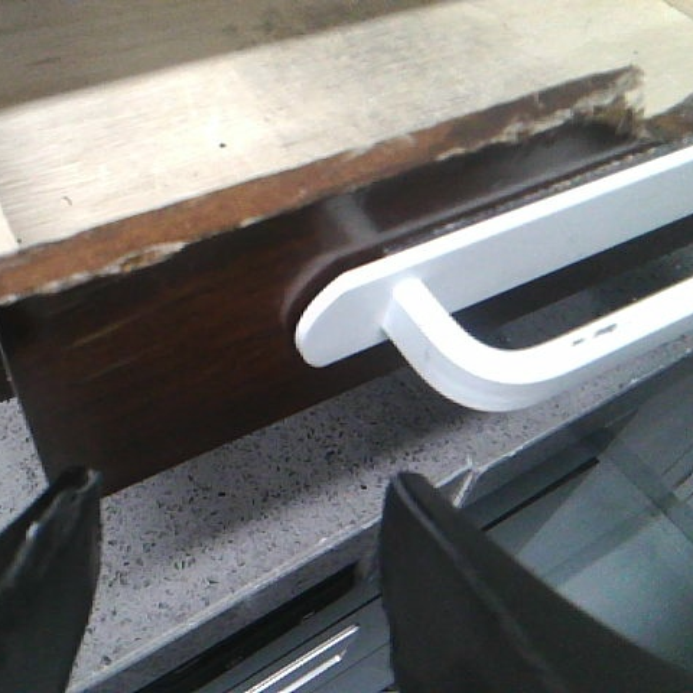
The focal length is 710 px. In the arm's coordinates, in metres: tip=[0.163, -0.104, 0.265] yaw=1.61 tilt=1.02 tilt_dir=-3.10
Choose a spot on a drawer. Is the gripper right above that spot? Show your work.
Drawer: at (134, 184)
Going straight down, the gripper lands: below the image
Gap right in the image ~ -0.037 m
Gap up in the image ~ 0.148 m
Image right, in the arm's axes = (cos(yaw), sin(yaw)) = (cos(1.61), sin(1.61)) = (-0.039, 0.999)
Image up, in the arm's axes = (-sin(yaw), cos(yaw)) = (-0.999, -0.039)
Move = gap right * image right + gap up * image up = -0.037 * (-0.039, 0.999) + 0.148 * (-0.999, -0.039) = (-0.146, -0.043) m
Goal = tip + move = (0.163, -0.104) + (-0.146, -0.043) = (0.017, -0.147) m
Length of the move = sqrt((-0.146)**2 + (-0.043)**2) = 0.152 m
Lined up (within 0.02 m)? 0.152 >= 0.02, so no
